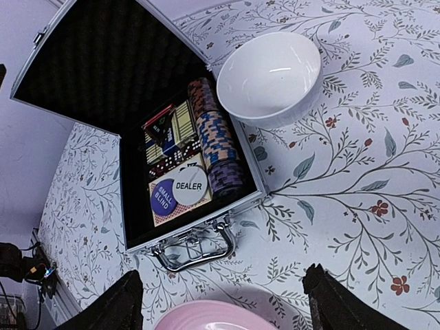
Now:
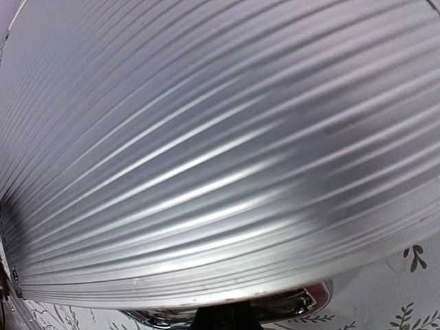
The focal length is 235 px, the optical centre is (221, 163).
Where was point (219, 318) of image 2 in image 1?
on the gripper
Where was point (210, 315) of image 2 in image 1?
on the gripper
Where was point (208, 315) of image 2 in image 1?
on the gripper
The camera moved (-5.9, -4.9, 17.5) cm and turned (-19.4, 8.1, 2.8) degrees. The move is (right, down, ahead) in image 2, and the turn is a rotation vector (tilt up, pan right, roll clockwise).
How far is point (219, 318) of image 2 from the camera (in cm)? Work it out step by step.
Same point in image 1: it moves with the camera, so can't triangulate
Estimated depth ≈ 6.1 cm
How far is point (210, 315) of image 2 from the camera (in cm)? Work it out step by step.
Same point in image 1: it moves with the camera, so can't triangulate
Estimated depth ≈ 6.2 cm
